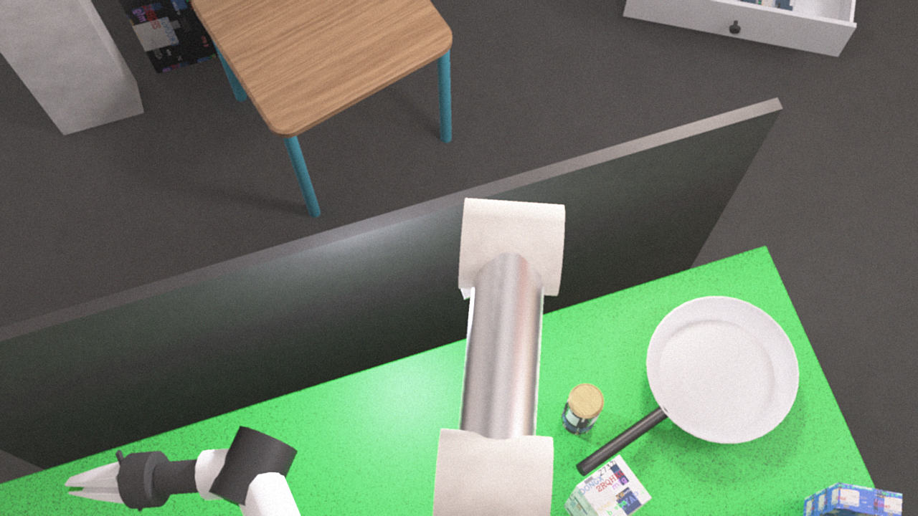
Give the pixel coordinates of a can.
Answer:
(582, 408)

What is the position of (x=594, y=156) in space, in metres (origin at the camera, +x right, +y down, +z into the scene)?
(0.202, -0.151, 1.608)

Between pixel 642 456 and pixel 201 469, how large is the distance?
68.4cm

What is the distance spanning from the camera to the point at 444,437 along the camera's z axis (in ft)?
3.51

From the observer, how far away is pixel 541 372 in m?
1.75

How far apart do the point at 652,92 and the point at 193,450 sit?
5.166ft

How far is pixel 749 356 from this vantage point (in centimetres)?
175.8

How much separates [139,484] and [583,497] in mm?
607

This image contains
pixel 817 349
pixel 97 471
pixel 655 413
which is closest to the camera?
pixel 97 471

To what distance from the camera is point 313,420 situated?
1.73m

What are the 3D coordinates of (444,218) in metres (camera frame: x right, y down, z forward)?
(-0.022, -0.059, 1.610)

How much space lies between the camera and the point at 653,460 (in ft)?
5.59

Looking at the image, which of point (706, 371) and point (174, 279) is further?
point (706, 371)

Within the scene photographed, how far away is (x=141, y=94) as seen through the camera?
2.77 meters

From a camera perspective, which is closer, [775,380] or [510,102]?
[775,380]

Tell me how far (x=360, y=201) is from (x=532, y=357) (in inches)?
62.18

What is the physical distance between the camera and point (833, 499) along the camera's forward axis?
1541mm

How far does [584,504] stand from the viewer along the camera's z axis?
59.71 inches
